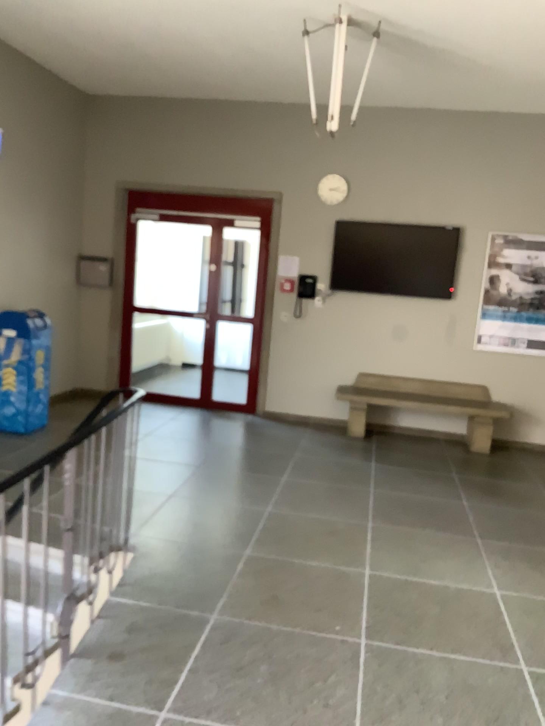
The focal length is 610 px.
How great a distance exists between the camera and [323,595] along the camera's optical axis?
308 centimetres

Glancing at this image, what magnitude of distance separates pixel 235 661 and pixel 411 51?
437 cm

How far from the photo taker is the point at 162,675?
94.4 inches

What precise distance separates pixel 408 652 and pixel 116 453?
5.15ft

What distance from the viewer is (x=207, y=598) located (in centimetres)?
298

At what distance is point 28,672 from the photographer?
7.24 ft

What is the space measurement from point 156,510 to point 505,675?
7.34 feet

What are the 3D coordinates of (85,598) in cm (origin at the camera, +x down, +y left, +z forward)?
(106, 81, 268)

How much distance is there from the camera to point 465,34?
4.26m

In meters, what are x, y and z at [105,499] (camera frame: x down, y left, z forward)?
(0.66, 0.76, 2.81)

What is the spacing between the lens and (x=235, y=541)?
3.61 m

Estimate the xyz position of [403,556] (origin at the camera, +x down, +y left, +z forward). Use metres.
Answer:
(1.18, -0.77, 3.59)

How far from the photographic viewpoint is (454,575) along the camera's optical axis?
11.2 ft

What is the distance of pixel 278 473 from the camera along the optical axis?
16.1ft

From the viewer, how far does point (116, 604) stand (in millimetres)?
2869
